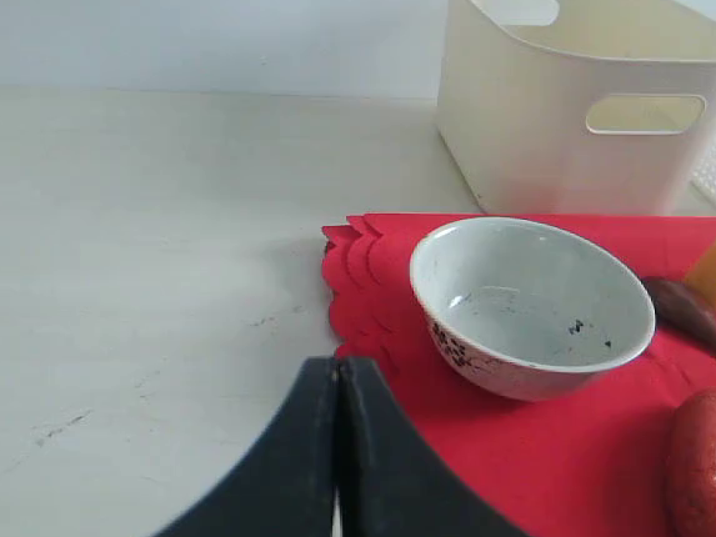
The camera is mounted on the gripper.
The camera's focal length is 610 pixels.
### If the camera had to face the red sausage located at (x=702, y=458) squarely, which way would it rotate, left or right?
right

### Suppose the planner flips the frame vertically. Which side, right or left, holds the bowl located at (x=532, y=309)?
right

